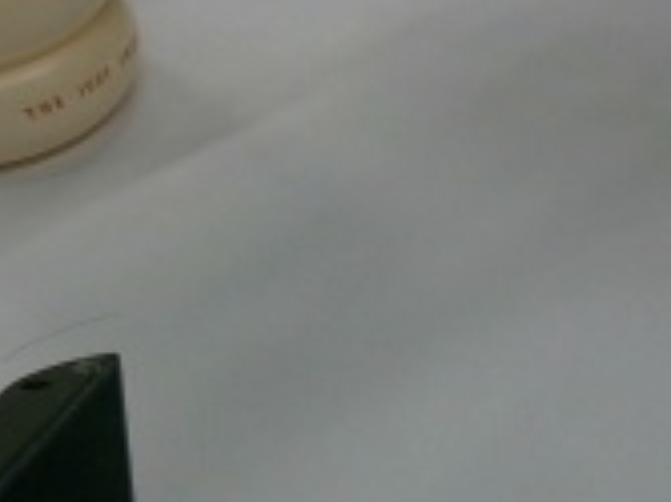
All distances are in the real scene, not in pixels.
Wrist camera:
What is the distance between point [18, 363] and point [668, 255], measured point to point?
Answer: Around 18.4 centimetres.
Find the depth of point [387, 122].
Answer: Around 30.3 centimetres.
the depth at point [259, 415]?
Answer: Around 21.0 centimetres.
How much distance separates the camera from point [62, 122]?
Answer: Around 27.3 centimetres.
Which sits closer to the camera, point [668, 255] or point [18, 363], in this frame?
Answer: Point [18, 363].
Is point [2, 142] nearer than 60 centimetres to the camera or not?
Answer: Yes.
